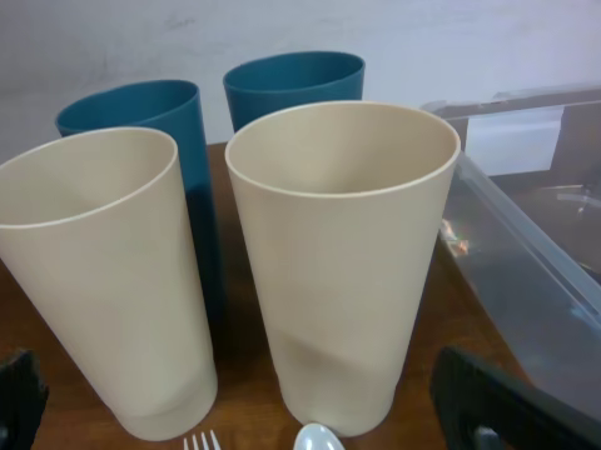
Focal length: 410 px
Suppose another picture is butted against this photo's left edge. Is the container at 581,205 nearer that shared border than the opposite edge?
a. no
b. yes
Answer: a
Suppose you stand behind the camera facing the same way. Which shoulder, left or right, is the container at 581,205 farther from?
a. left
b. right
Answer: a
